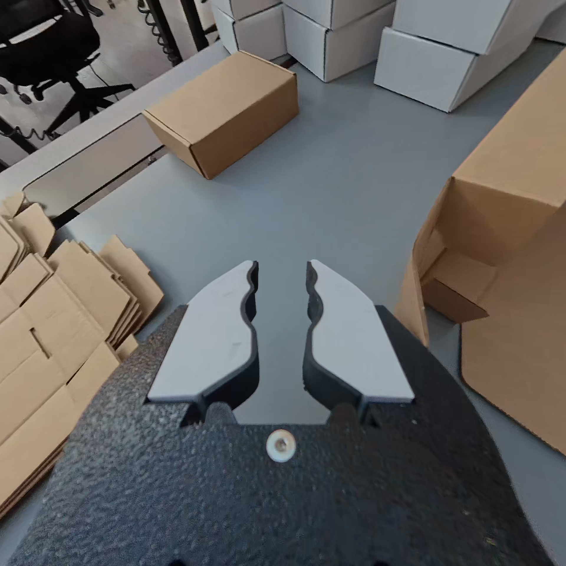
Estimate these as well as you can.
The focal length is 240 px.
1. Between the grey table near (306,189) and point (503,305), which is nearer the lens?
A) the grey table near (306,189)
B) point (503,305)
B) point (503,305)
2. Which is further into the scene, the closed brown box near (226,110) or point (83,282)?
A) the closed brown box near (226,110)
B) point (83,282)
A) the closed brown box near (226,110)
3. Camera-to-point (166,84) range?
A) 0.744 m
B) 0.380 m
B) 0.380 m
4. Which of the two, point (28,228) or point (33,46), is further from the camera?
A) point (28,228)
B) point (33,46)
B) point (33,46)
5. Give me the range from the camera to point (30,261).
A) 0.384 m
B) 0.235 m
B) 0.235 m
